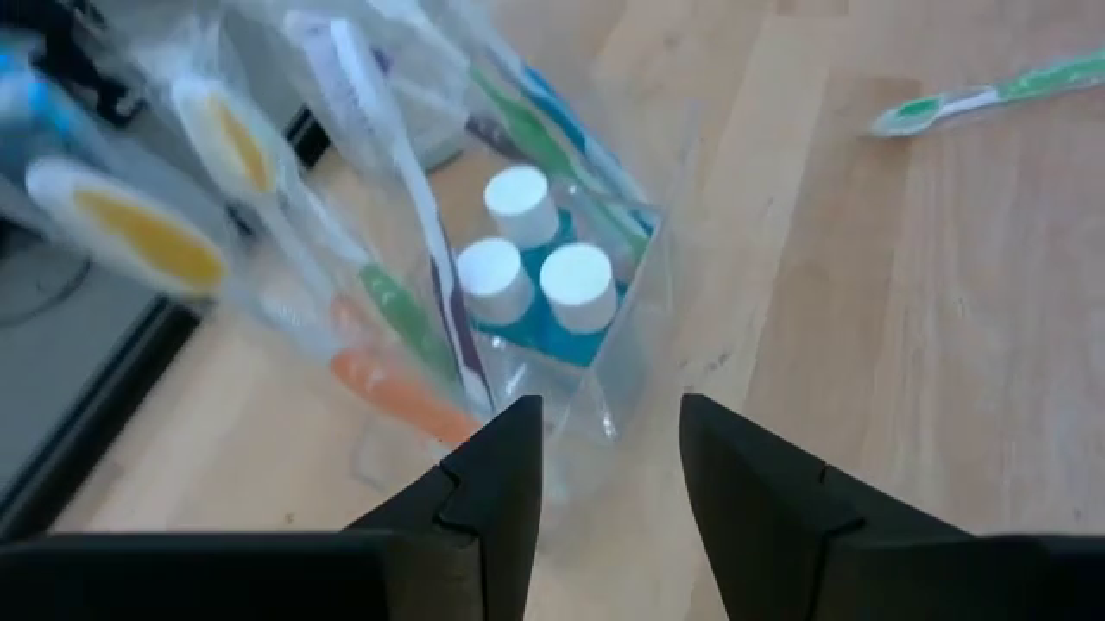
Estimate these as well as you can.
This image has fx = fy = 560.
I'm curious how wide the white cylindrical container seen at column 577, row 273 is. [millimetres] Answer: 21 millimetres
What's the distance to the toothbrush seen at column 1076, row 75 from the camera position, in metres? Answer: 0.28 metres
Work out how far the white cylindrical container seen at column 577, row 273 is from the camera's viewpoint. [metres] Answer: 0.17 metres
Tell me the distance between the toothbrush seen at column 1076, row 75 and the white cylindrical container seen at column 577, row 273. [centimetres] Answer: 29 centimetres
